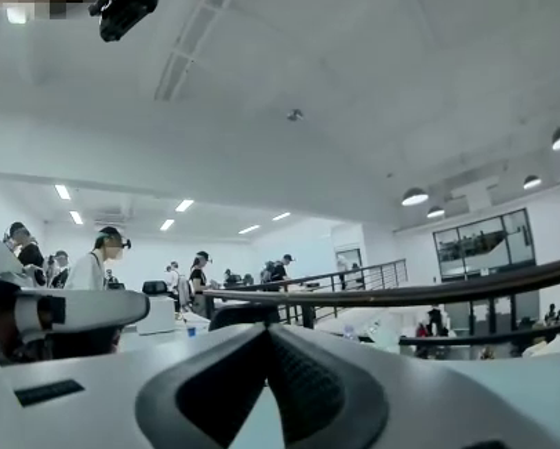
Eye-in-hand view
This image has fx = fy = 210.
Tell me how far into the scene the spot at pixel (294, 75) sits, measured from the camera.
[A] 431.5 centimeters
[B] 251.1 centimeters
[B] 251.1 centimeters
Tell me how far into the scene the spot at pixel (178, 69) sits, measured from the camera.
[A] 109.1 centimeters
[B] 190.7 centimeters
[B] 190.7 centimeters
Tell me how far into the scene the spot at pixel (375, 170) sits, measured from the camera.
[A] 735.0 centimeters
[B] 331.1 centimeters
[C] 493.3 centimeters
[C] 493.3 centimeters
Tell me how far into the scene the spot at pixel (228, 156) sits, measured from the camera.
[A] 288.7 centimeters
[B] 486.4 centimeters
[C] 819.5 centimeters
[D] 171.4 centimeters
[A] 288.7 centimeters
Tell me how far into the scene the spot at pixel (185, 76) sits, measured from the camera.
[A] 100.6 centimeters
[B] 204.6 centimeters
[B] 204.6 centimeters
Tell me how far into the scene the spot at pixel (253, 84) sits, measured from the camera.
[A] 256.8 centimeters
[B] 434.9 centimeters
[A] 256.8 centimeters
